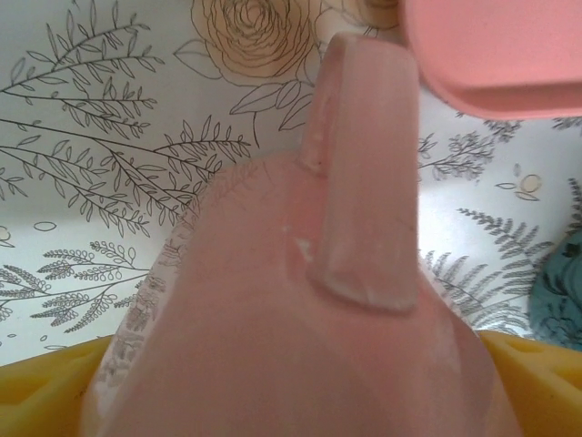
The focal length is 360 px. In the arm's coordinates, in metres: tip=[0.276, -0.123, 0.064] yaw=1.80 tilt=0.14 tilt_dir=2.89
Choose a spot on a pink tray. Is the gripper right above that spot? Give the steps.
Pink tray: pixel (502, 59)
Going straight down, the gripper lands at: (291, 264)
Gap right in the image ~ 0.071 m
Gap up in the image ~ 0.074 m
Image right, in the arm's axes = (cos(yaw), sin(yaw)) = (cos(1.80), sin(1.80)) = (-0.227, 0.974)
Image up, in the arm's axes = (-sin(yaw), cos(yaw)) = (-0.974, -0.227)
Move = gap right * image right + gap up * image up = 0.071 * (-0.227, 0.974) + 0.074 * (-0.974, -0.227) = (-0.088, 0.052) m
Goal = tip + move = (0.276, -0.123) + (-0.088, 0.052) = (0.188, -0.071) m
Length of the move = sqrt((-0.088)**2 + 0.052**2) = 0.102 m
Lined up (within 0.02 m)? 0.102 >= 0.02, so no
